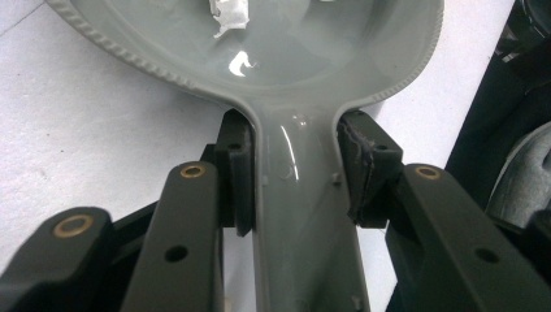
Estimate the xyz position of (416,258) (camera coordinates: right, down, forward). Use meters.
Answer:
(0.034, 0.025, 0.068)

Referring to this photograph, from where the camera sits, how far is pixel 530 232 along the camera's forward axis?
0.209 ft

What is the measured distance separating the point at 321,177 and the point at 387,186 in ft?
0.068

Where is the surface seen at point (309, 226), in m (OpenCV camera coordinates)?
(0.011, 0.022, 0.087)

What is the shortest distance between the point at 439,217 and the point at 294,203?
41 millimetres

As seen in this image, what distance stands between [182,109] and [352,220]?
0.269 ft

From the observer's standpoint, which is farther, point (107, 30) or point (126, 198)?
point (126, 198)

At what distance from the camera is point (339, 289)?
0.253ft

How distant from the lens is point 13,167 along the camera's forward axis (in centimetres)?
9.9

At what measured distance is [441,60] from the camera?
177 mm

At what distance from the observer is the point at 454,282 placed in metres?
0.051

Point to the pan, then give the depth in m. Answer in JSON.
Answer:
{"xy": [291, 59], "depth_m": 0.135}

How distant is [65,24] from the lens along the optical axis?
0.365 feet

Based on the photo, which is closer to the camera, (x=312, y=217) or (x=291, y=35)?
(x=312, y=217)

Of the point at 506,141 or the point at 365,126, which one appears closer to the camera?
the point at 365,126

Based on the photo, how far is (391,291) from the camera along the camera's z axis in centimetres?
13.8

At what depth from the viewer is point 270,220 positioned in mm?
87

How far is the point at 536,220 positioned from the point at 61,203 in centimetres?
14.2
